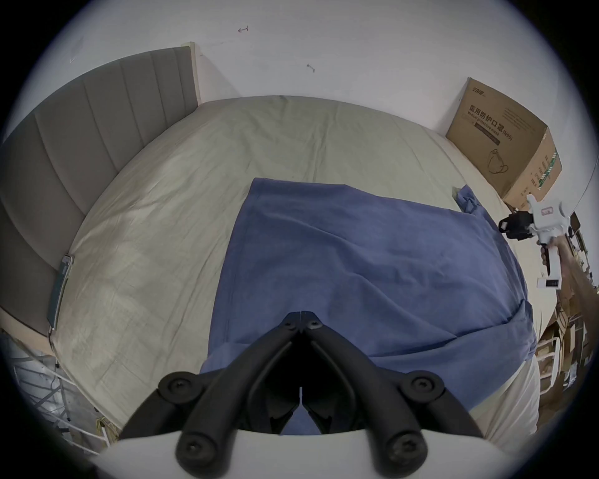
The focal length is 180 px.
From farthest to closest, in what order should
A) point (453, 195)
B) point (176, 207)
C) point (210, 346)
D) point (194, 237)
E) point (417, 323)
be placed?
1. point (453, 195)
2. point (176, 207)
3. point (194, 237)
4. point (417, 323)
5. point (210, 346)

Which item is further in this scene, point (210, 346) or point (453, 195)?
point (453, 195)

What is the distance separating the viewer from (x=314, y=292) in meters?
0.180

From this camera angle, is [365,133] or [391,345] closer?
[391,345]

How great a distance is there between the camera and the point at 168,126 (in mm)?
479

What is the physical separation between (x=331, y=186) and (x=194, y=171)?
0.850 ft

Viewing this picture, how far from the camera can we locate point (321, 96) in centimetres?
70.7

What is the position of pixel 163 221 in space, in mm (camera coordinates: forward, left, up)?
(219, 209, 29)

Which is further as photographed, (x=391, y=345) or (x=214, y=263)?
(x=214, y=263)

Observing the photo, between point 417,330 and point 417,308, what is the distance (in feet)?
0.091

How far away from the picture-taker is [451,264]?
0.697 feet

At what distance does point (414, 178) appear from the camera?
339mm

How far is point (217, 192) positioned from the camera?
0.258 metres

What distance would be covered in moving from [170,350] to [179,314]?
43 mm

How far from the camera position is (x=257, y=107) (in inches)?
21.38

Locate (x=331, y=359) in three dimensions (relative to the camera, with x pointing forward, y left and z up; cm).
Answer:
(6.3, -1.3, -5.0)

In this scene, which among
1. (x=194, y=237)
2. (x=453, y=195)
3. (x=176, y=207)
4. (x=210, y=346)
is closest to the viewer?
(x=210, y=346)

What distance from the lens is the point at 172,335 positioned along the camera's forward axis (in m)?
0.140

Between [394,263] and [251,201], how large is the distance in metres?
0.213

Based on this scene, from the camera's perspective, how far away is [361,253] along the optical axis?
211 mm

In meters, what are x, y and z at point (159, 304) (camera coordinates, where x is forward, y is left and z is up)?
(0.155, 0.162, -0.075)

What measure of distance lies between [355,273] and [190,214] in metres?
0.241

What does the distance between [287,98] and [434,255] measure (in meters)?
0.839
